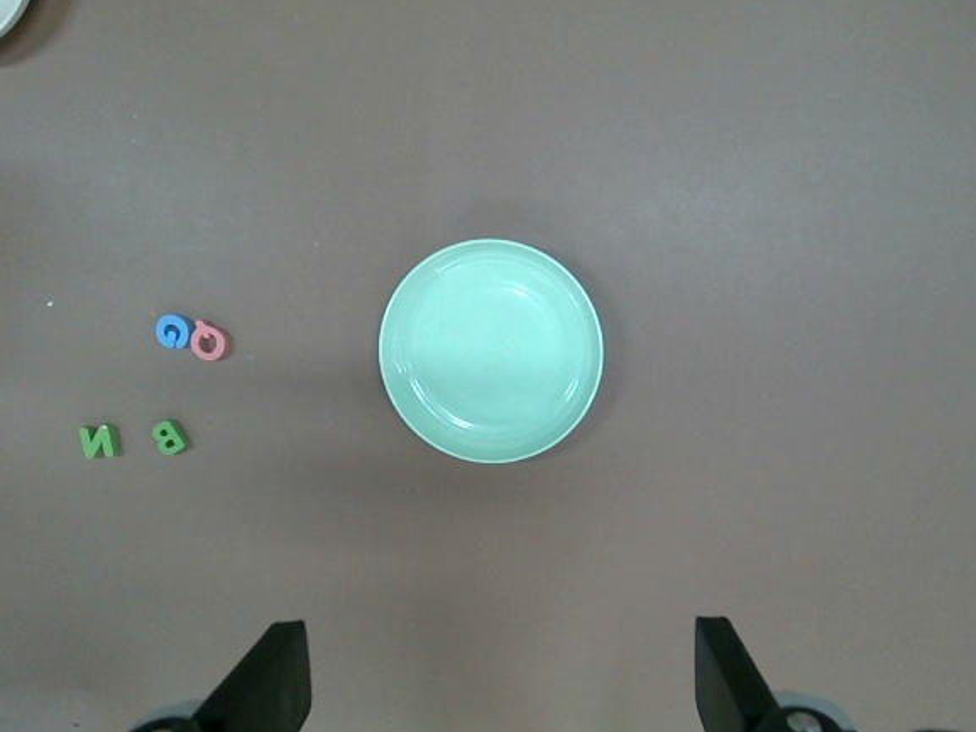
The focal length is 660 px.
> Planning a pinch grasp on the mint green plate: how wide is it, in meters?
0.198
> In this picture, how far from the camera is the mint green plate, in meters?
0.595
